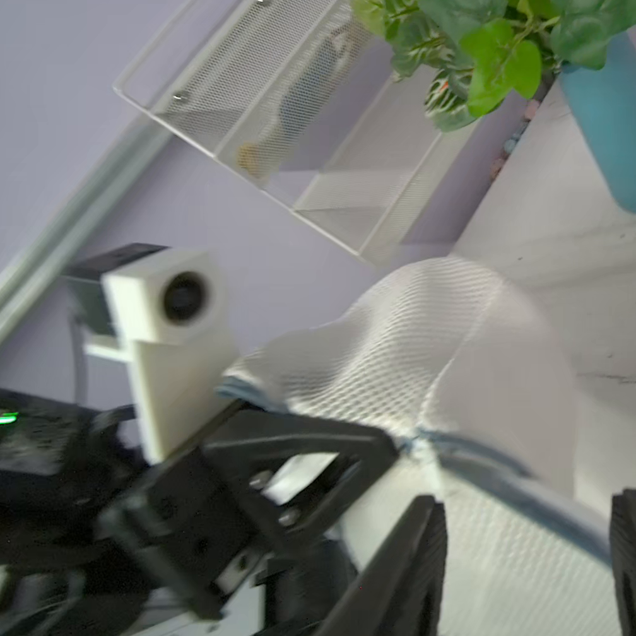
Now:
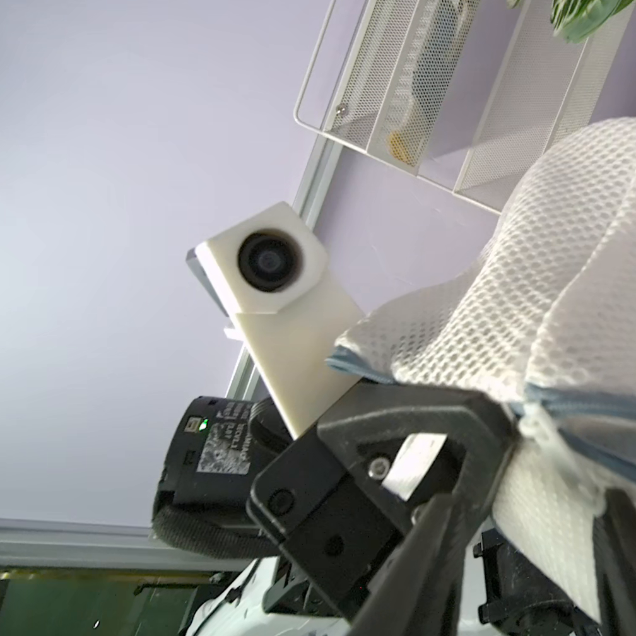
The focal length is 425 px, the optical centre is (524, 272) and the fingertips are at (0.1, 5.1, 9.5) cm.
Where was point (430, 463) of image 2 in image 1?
[316, 475]
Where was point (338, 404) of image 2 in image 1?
[214, 423]
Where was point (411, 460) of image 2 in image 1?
[296, 473]
